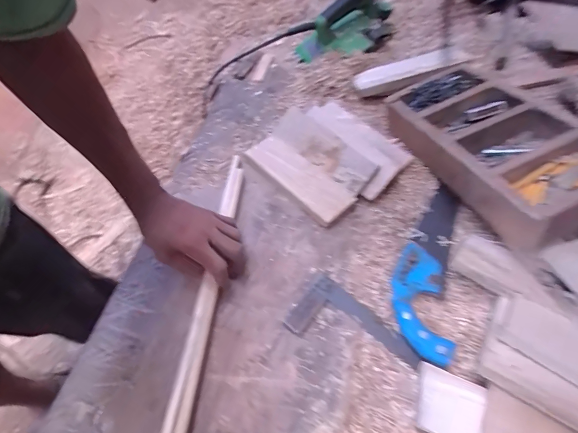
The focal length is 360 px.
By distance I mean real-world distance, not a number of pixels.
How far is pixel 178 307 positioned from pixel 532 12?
3.455 feet

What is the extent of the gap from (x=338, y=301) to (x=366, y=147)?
0.892ft

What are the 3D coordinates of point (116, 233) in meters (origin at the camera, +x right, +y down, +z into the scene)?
(-0.626, 0.063, 1.315)

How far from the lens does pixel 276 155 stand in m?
0.652

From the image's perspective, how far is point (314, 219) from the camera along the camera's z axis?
0.601 metres

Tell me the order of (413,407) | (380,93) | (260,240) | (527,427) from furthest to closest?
(380,93)
(260,240)
(413,407)
(527,427)

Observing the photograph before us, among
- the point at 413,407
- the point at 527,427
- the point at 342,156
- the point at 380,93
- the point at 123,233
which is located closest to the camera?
the point at 527,427

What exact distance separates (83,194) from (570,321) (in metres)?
1.535

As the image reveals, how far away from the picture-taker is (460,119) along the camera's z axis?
2.148 feet

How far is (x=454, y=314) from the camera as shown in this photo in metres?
0.532

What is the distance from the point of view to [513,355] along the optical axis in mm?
429

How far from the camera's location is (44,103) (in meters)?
0.409

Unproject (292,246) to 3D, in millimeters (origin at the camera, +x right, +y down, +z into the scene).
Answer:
(5, 48, 573)

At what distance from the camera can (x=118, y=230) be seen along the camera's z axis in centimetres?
131.6

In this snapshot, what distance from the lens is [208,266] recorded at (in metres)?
0.477

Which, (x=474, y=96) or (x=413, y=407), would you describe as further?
(x=474, y=96)

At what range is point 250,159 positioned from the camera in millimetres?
644

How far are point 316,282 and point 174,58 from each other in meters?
1.004

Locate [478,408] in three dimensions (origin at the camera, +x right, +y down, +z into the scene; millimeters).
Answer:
(224, 227, 427)

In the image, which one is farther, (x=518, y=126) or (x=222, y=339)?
(x=518, y=126)

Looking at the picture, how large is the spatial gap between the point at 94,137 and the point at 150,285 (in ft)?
0.723

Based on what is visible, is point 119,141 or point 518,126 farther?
point 518,126

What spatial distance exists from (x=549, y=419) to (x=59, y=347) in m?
1.283
